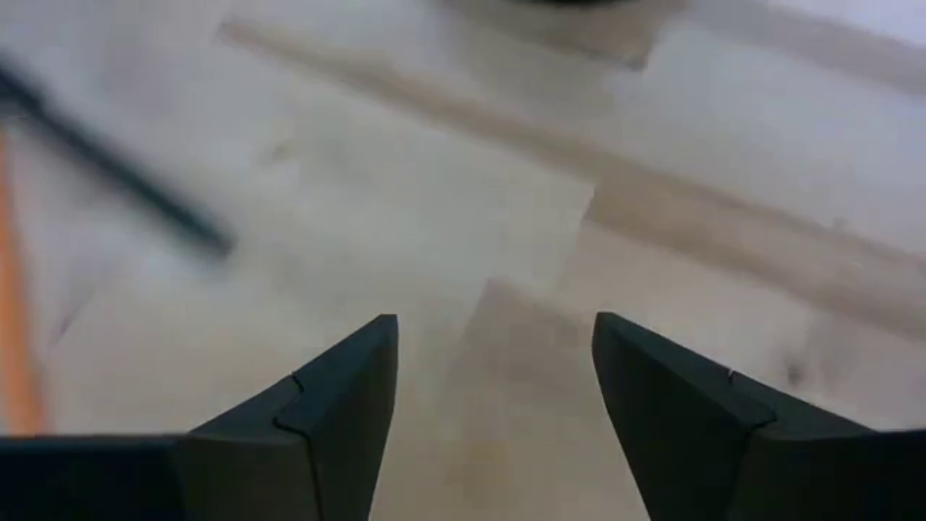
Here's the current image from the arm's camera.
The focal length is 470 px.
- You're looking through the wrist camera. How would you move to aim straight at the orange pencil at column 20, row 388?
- 15.5 centimeters left and 3.8 centimeters down
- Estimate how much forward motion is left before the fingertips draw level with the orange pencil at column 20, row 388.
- roughly 3.2 centimeters
